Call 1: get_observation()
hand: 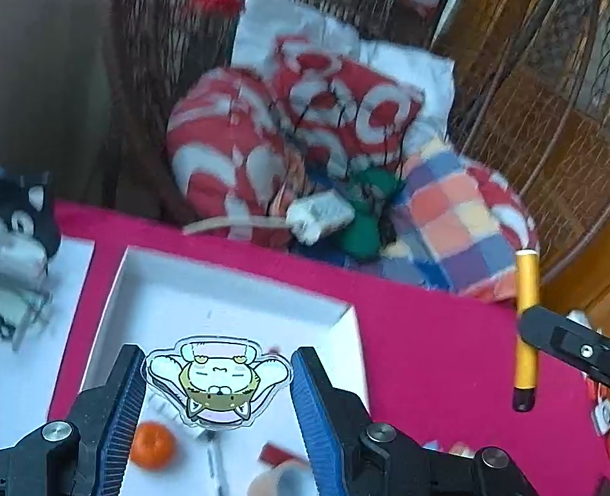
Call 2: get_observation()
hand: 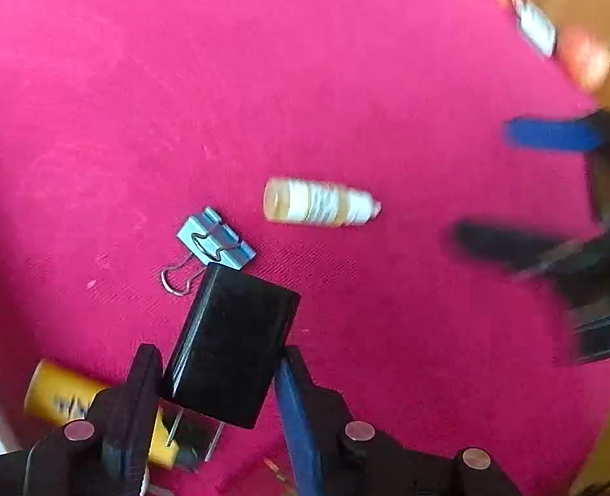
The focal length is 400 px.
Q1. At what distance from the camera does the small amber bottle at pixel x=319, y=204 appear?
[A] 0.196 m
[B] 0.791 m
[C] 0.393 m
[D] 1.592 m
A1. A

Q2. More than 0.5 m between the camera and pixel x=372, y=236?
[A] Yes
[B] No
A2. B

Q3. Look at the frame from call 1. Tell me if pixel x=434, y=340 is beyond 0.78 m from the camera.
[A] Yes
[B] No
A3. B

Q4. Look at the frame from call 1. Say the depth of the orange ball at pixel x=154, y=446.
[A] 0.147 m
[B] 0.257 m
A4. B

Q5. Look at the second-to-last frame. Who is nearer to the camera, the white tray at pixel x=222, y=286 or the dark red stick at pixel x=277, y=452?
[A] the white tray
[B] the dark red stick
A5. B

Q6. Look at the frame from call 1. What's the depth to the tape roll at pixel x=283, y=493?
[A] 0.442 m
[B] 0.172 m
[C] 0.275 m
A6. C

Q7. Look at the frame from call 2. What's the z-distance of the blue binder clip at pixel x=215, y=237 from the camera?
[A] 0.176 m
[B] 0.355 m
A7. A

